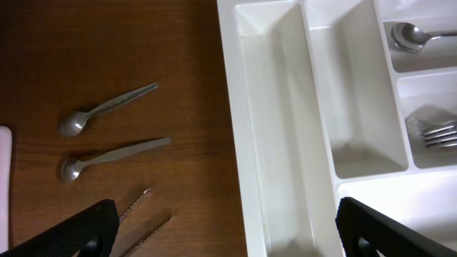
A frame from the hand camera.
Question: Which way, left or right, should the robot turn its wrist to bring the spoon seen at 72,124 to the middle of the picture?
[A] right [B] left
Answer: [B]

Question: If I exchange the positions of the fork seen at 440,135 and the spoon seen at 72,124, which way does the spoon seen at 72,124 travel in this photo, left or right?
[A] left [B] right
Answer: [B]

